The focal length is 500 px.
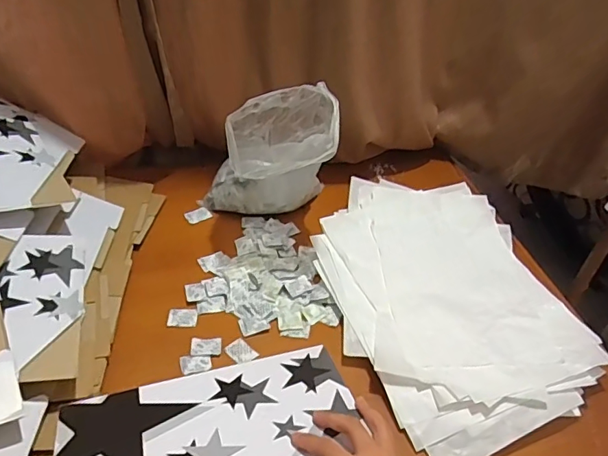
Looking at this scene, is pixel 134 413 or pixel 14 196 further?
pixel 14 196

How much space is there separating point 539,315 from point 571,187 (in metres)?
0.585

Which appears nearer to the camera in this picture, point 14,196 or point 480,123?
point 14,196

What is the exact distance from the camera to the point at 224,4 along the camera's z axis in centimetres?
76.3

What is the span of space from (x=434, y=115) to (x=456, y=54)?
0.126 metres

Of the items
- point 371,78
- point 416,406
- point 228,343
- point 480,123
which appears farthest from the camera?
point 480,123

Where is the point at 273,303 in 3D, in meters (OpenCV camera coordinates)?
(-0.044, 0.109, 0.723)

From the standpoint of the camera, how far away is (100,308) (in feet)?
2.202

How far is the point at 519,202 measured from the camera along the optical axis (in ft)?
6.950

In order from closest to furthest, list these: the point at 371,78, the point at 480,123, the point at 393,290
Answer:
1. the point at 393,290
2. the point at 371,78
3. the point at 480,123

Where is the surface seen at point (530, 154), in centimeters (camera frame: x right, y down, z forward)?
(50.9, -16.6, 111.8)

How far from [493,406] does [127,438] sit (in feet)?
1.376

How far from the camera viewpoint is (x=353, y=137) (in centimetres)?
89.9

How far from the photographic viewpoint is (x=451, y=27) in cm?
86.2

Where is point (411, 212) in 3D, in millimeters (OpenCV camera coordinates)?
(183, -26, 847)

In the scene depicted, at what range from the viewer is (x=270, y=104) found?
70.3 cm

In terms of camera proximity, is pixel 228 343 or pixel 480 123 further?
pixel 480 123

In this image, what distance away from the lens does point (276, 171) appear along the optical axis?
26.73 inches

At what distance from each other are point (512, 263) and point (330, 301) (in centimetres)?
31.0

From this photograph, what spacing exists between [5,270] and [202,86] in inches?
16.78

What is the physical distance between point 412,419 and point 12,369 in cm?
45.9

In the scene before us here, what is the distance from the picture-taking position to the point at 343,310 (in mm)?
712

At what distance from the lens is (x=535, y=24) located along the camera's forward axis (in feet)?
2.822
